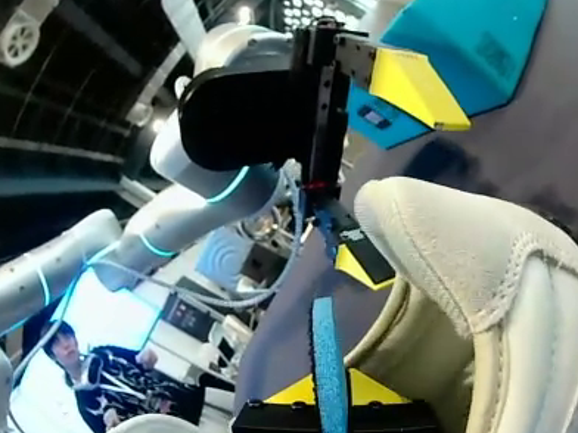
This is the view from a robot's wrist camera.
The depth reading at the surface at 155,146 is 0.338 m.
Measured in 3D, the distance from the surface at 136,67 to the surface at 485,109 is 5.989 m.
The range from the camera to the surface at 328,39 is 0.143 m.
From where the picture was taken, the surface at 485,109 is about 0.282 m away.
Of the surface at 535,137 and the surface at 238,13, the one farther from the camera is the surface at 238,13.
